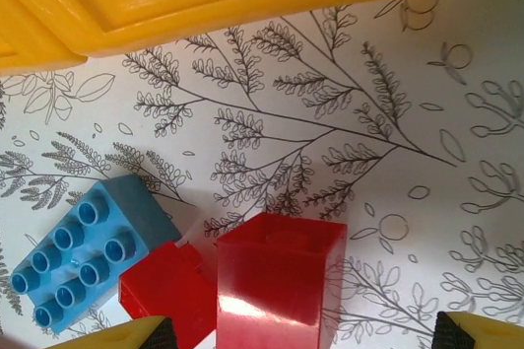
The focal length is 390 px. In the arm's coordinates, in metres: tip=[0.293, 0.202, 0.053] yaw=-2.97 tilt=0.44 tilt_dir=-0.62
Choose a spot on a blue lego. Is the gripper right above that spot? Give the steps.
Blue lego: at (116, 224)
Spot straight below the gripper: (316, 314)
Gap right in the picture ≈ -0.075 m
Gap up in the picture ≈ 0.018 m
Picture right, in the arm's axes = (cos(yaw), sin(yaw)) = (cos(-2.97), sin(-2.97)) = (-0.985, -0.171)
Picture up, in the arm's axes = (-sin(yaw), cos(yaw)) = (0.171, -0.985)
Move = gap right * picture right + gap up * picture up = -0.075 * (-0.985, -0.171) + 0.018 * (0.171, -0.985) = (0.077, -0.005) m
Goal = tip + move = (0.293, 0.202) + (0.077, -0.005) = (0.370, 0.197) m
Length of the move = sqrt(0.077^2 + (-0.005)^2) = 0.077 m
Lined up (within 0.02 m)? 0.077 >= 0.02, so no
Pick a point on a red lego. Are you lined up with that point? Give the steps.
Red lego: at (281, 263)
Spot straight below the gripper: (316, 314)
Gap right in the picture ≈ -0.009 m
Gap up in the picture ≈ 0.013 m
Picture right, in the arm's axes = (cos(yaw), sin(yaw)) = (cos(-2.97), sin(-2.97)) = (-0.985, -0.171)
Picture up, in the arm's axes = (-sin(yaw), cos(yaw)) = (0.171, -0.985)
Move = gap right * picture right + gap up * picture up = -0.009 * (-0.985, -0.171) + 0.013 * (0.171, -0.985) = (0.011, -0.011) m
Goal = tip + move = (0.293, 0.202) + (0.011, -0.011) = (0.304, 0.191) m
Length of the move = sqrt(0.011^2 + (-0.011)^2) = 0.016 m
Lined up (within 0.02 m)? 0.016 < 0.02, so yes
